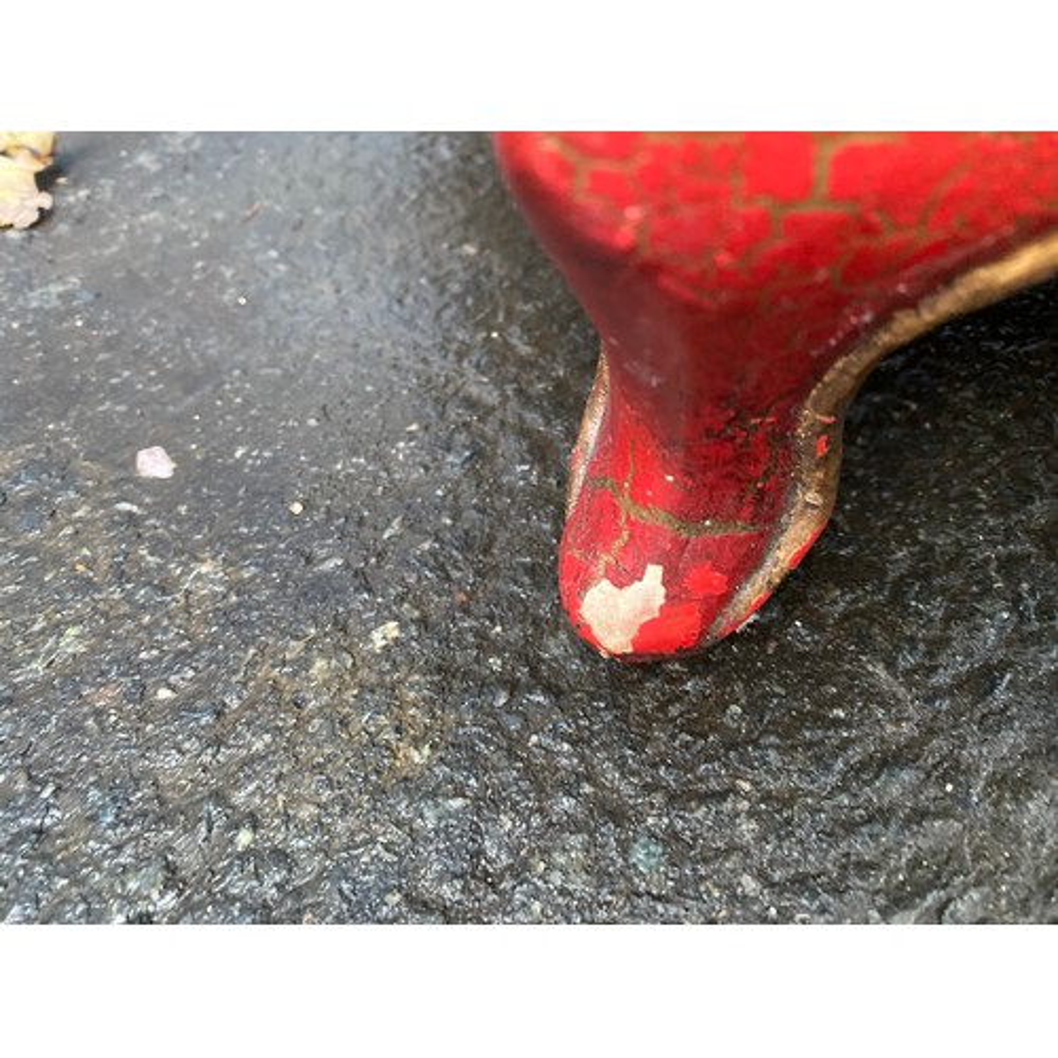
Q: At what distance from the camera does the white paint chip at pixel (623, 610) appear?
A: 24.7 cm or so.
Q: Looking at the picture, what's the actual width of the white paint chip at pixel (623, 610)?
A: Best guess: 0.9 cm.
